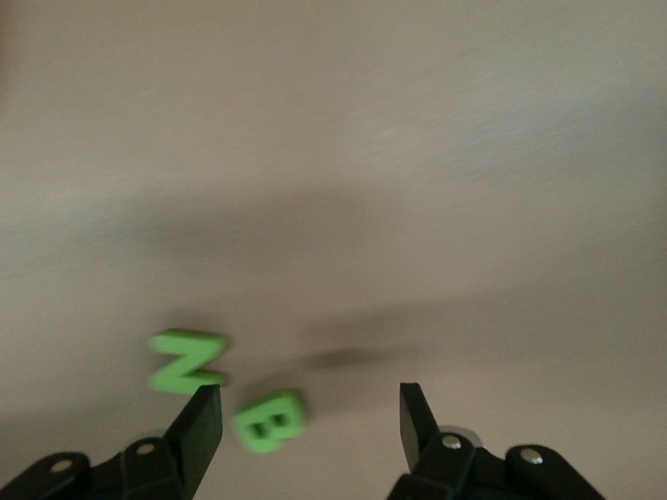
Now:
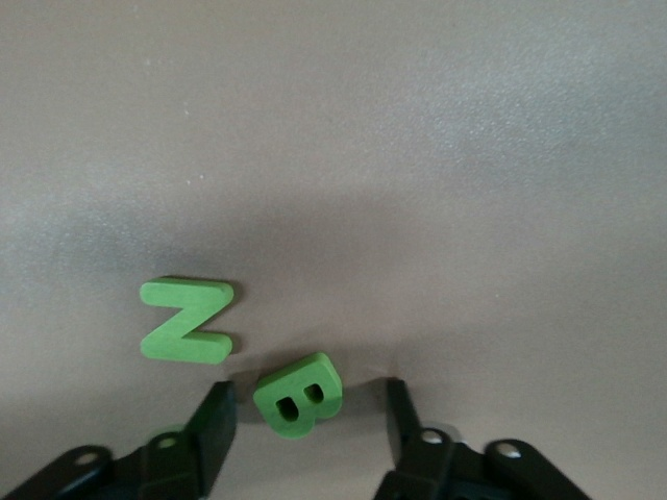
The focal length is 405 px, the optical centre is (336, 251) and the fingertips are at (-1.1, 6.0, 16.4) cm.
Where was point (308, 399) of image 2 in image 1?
[277, 424]
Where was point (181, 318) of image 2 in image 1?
[182, 361]
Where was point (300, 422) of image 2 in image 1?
[271, 440]
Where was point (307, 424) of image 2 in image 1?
[277, 442]
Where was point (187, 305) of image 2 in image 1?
[187, 352]
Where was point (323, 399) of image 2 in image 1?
[289, 424]
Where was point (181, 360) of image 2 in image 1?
[180, 392]
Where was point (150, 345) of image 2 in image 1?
[155, 380]
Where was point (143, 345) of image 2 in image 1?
[150, 380]
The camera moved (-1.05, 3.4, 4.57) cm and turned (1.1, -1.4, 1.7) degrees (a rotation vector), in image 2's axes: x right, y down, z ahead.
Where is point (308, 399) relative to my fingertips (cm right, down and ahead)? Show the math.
In image 1: (277, 424)
Lens distortion: small
Without the rotation = (277, 424) rotated by (-1.1, 1.4, -1.7) degrees = (292, 434)
Disparity in y = 434 − 399 = 35 px
Pixels from centre = 434 − 251 = 183 px
Depth = (focal length × move down − pixels from centre × move ahead) ÷ disparity = (405 × 3.4 − 183 × 4.57) ÷ 35 = (1377 − 836.31) ÷ 35 = 540.69 ÷ 35 = 15.4 cm
Right of the camera = (x − centre x) × depth ÷ focal length = (308 − 336) × 15.4 ÷ 405 = -1.1 cm
Down from the camera = (y − centre y) × depth ÷ focal length = (399 − 251) × 15.4 ÷ 405 = 5.6 cm
Offset = (right, down, depth) − fingertips = (-1.1, 5.6, 15.4) − (-1.1, 6.0, 16.4) = (0.0, -0.4, -1.0) cm
Is that point where the fingertips would close? yes
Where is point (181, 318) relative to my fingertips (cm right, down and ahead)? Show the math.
In image 1: (182, 361)
Lens distortion: small
Without the rotation = (182, 361) rotated by (-1.1, 1.4, -1.7) degrees = (196, 373)
Disparity in y = 373 − 318 = 55 px
Pixels from centre = 373 − 251 = 122 px
Depth = (focal length × move down − pixels from centre × move ahead) ÷ disparity = (405 × 3.4 − 122 × 4.57) ÷ 55 = (1377 − 557.54) ÷ 55 = 819.46 ÷ 55 = 14.9 cm
Right of the camera = (x − centre x) × depth ÷ focal length = (181 − 336) × 14.9 ÷ 405 = -5.7 cm
Down from the camera = (y − centre y) × depth ÷ focal length = (318 − 251) × 14.9 ÷ 405 = 2.5 cm
Offset = (right, down, depth) − fingertips = (-5.7, 2.5, 14.9) − (-1.1, 6.0, 16.4) = (-4.6, -3.5, -1.5) cm
Is that point where the fingertips would close? no
